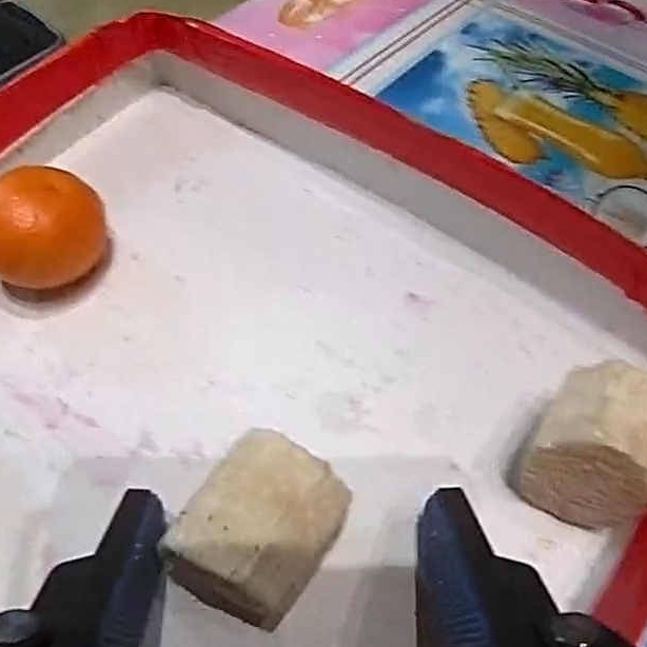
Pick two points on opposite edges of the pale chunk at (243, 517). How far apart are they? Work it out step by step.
Physical size ≈ 2.7 cm
Edge pixels: (200, 487), (317, 568)
Apparent size = √((317 - 200)² + (568 - 487)²) = 142 px
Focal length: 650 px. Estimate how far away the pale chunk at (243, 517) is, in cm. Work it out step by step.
Distance = focal length × physical size / apparent size = 650 × 2.7 / 142 = 12.4 cm
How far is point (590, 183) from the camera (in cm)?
18.7
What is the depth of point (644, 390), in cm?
11.1
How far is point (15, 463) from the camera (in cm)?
13.8
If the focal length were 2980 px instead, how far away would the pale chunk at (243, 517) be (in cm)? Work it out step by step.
Distance = focal length × physical size / apparent size = 2980 × 2.7 / 142 = 56.7 cm
